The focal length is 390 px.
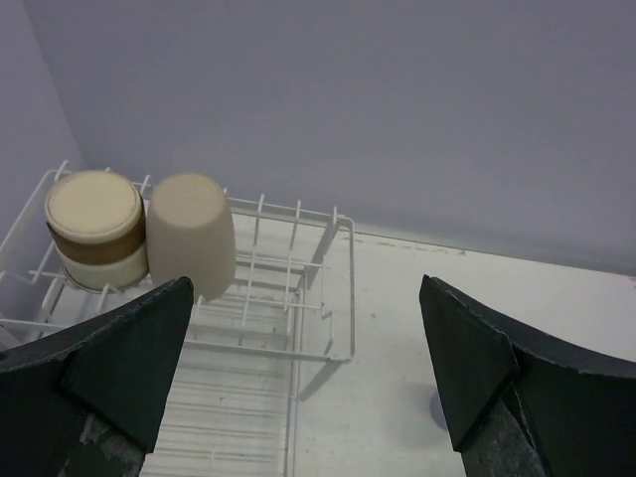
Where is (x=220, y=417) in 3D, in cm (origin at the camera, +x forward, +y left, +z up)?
(50.4, 13.6, -23.1)

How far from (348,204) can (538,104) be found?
33.6 centimetres

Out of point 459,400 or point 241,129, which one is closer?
point 459,400

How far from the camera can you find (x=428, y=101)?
0.529m

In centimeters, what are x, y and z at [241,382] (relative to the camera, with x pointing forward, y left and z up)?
(53.4, 11.4, -19.4)

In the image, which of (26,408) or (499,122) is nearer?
(26,408)

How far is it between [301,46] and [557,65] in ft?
1.048

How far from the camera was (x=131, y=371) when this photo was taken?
0.103 metres

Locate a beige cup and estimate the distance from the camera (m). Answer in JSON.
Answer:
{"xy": [191, 234], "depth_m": 0.276}

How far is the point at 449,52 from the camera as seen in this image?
468 millimetres

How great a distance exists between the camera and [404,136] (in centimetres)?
58.1

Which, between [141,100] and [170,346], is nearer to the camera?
[170,346]

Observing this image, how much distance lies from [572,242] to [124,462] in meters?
0.898

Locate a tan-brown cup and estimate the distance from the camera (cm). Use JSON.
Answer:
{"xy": [94, 230], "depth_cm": 27.7}

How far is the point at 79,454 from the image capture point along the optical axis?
8.4 centimetres

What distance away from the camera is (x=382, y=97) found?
526 millimetres

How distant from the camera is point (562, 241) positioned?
793mm

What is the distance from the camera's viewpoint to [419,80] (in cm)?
50.3

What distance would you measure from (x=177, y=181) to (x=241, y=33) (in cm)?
26.6
